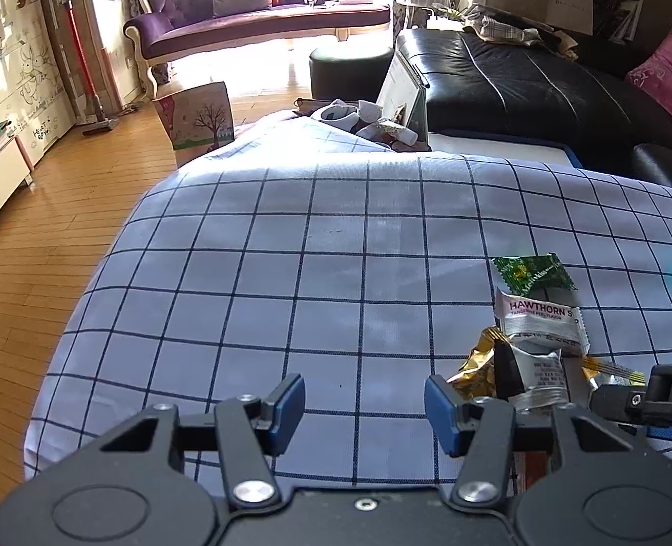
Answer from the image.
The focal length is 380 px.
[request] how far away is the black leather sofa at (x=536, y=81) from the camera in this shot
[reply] 1.074m.
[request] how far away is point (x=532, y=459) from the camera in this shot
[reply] 0.149m.
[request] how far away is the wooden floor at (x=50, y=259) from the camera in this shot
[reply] 1.221m.
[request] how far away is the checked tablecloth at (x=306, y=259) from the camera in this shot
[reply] 0.260m.
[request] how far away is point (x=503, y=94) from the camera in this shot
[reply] 1.002m.
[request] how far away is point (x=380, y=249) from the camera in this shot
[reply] 0.261m.
